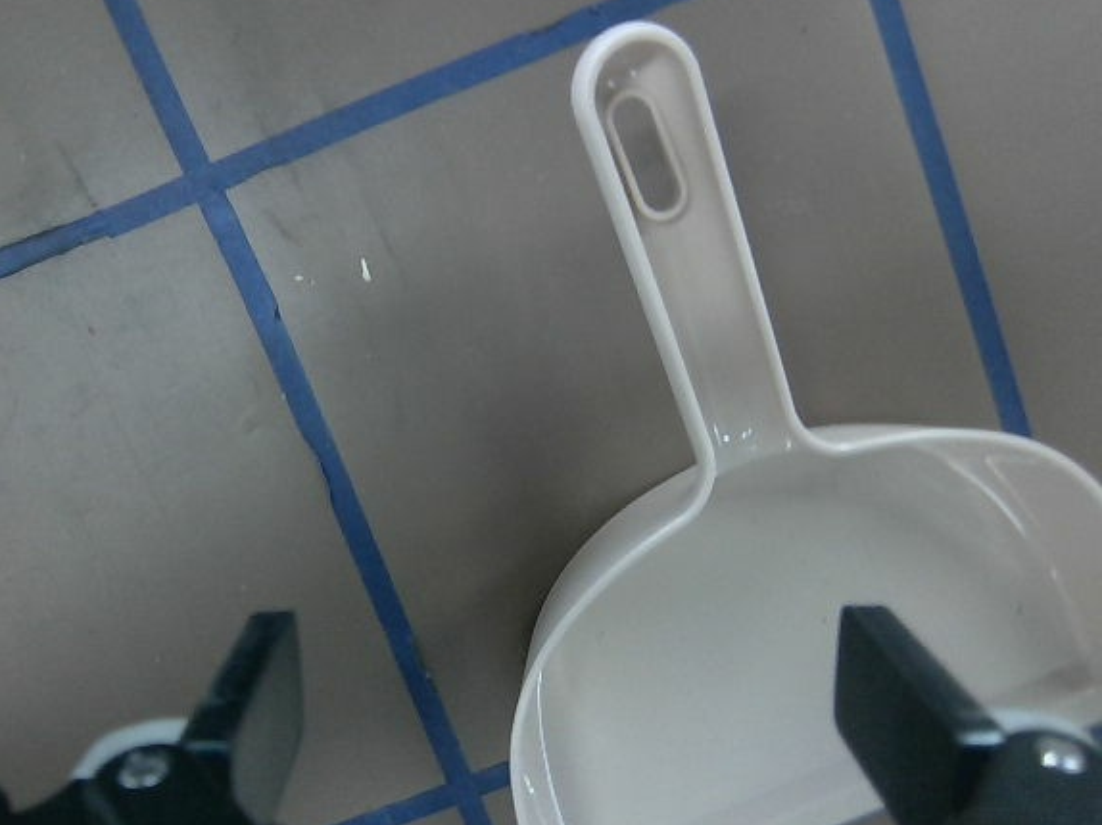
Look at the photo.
Query: Based on this photo, what's the distance between the handle located at column 638, row 89 and the dustpan located at column 676, row 737? Round it.
Result: about 23 centimetres
Query: In the real world, how wide is the handle located at column 638, row 89? Round it.
Result: about 3 centimetres
Query: Estimate how far from the lens the dustpan located at column 676, row 737 is. Round it.
Result: about 33 centimetres
